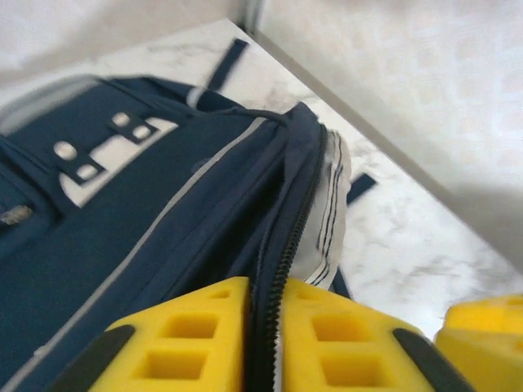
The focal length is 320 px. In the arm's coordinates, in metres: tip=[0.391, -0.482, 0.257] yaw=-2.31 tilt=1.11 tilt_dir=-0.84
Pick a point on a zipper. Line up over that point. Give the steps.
Zipper: at (264, 363)
Going straight down, the gripper lands at: (263, 294)
Offset right in the picture ≈ -0.004 m
Offset up in the picture ≈ -0.020 m
Picture right, in the arm's axes = (cos(yaw), sin(yaw)) = (cos(-2.31), sin(-2.31)) = (-0.674, -0.739)
Picture up, in the arm's axes = (-sin(yaw), cos(yaw)) = (0.739, -0.674)
Move = offset right × picture right + offset up × picture up = -0.004 × (-0.674, -0.739) + (-0.020) × (0.739, -0.674) = (-0.012, 0.016) m
Goal = tip + move = (0.391, -0.482) + (-0.012, 0.016) = (0.379, -0.466) m
Distance to move = √((-0.012)² + 0.016²) = 0.02000 m
Lined up before moving (within 0.02 m)? 0.02000 ≥ 0.02, so no
